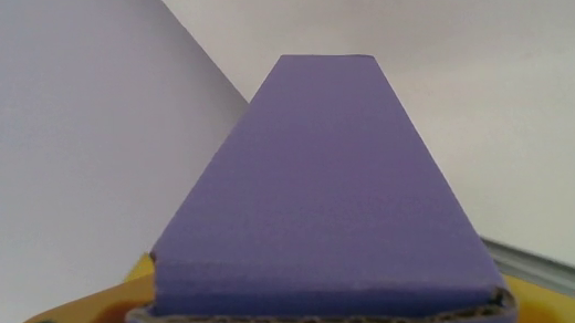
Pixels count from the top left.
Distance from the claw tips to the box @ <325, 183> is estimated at 3.6 centimeters.
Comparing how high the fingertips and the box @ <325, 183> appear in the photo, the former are lower.
